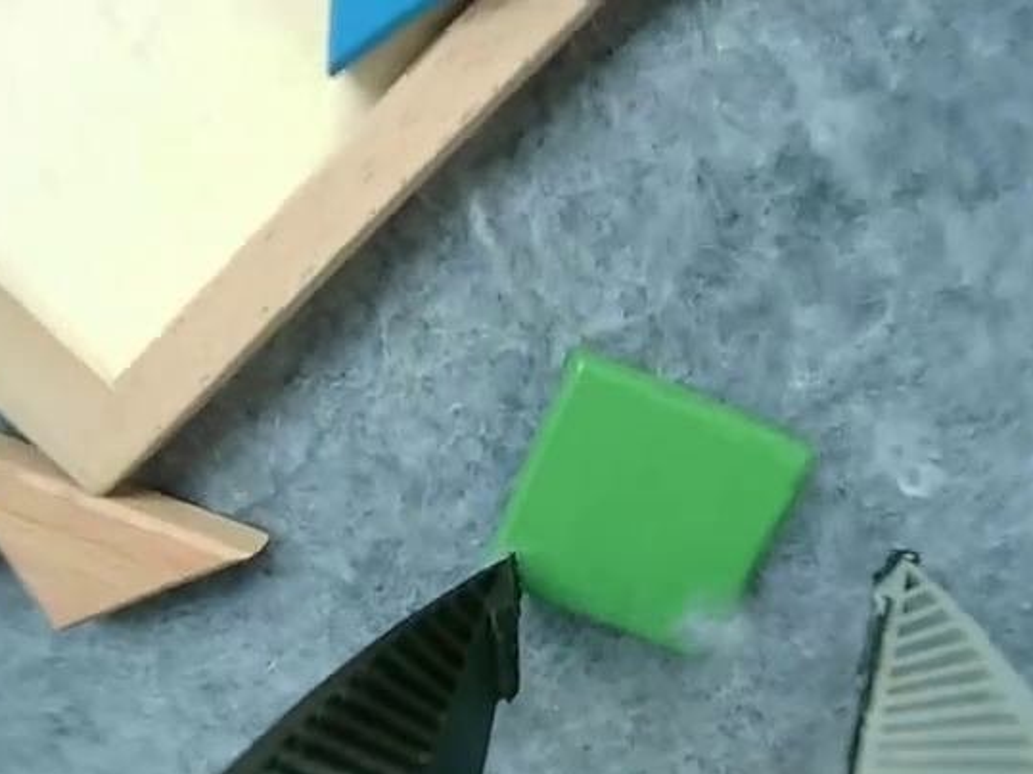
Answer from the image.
Width-wise, the green square at 650,499 comes in at 1.4 in.
In camera coordinates, the plain wooden triangle at 89,554 has a depth of 4.9 in.
Taking depth into account, the plain wooden triangle at 89,554 and the square wooden tray at 165,173 are 2.1 in apart.
